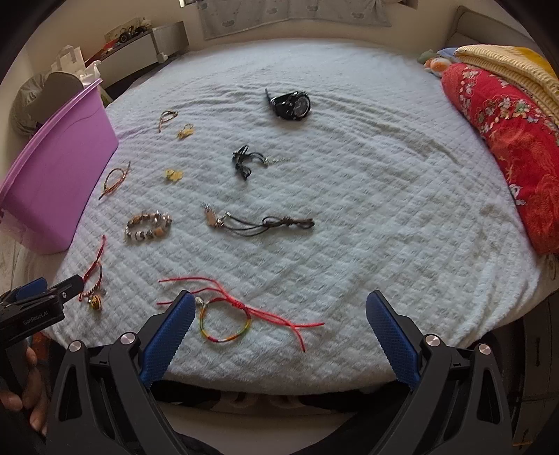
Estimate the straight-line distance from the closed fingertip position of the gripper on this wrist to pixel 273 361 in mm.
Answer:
86

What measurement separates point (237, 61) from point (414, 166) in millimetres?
742

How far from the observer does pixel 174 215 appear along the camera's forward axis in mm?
253

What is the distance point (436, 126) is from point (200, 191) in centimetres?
50.9

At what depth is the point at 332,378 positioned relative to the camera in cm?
16.8

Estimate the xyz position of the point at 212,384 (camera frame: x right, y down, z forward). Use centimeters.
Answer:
(-6.7, 14.3, 17.0)

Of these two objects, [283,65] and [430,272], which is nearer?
[430,272]

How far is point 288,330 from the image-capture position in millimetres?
183

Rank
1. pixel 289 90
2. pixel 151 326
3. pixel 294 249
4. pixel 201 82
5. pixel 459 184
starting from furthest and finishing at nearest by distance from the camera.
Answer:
pixel 201 82, pixel 289 90, pixel 459 184, pixel 294 249, pixel 151 326

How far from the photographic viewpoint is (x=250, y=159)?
29.2cm

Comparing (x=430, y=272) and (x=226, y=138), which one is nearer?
(x=430, y=272)

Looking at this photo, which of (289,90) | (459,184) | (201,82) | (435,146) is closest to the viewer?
(459,184)

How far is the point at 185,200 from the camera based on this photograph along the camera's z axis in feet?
0.87

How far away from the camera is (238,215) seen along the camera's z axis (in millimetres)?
245

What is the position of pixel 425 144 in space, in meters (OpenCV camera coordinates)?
(0.265, -0.172, 0.299)

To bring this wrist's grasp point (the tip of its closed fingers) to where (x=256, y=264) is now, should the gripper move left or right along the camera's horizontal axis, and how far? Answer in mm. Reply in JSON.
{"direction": "left", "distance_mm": 25}

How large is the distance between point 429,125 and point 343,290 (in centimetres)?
43.0

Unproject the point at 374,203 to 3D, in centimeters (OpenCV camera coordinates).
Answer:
(11.5, -4.3, 24.4)

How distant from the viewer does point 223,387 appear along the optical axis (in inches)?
6.71

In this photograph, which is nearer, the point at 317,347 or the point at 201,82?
the point at 317,347

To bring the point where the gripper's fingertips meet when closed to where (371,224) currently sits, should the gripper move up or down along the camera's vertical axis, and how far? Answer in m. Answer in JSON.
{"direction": "up", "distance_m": 0.053}

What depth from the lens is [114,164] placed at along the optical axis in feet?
1.10

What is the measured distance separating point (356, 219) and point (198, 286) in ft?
0.61

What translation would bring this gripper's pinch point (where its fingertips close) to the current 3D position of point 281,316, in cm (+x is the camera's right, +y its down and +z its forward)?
(0.0, 3.5, 6.2)

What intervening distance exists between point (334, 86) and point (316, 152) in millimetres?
292

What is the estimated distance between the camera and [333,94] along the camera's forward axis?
393 millimetres

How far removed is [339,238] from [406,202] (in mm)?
113
